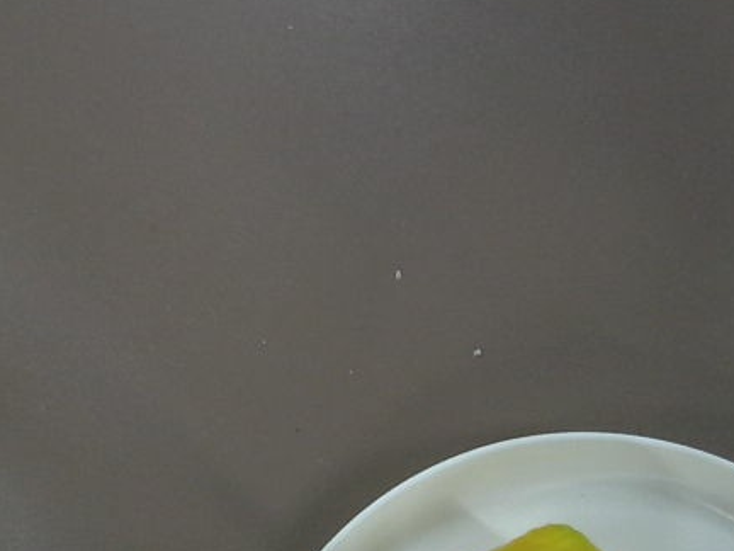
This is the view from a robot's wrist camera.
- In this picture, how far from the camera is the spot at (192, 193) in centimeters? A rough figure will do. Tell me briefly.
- It's 25 cm away.
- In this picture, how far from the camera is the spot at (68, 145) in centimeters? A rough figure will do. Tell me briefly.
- It's 26 cm away.
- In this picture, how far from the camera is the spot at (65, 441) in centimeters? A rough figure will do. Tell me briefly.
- It's 24 cm away.
